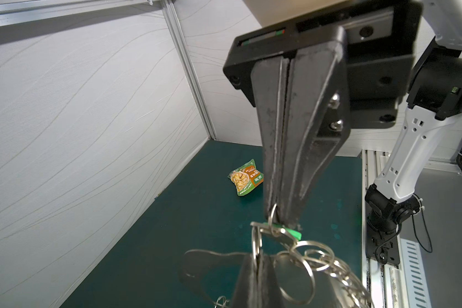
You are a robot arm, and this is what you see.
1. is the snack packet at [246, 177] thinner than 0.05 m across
no
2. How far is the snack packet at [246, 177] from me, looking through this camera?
Maybe 706 mm.
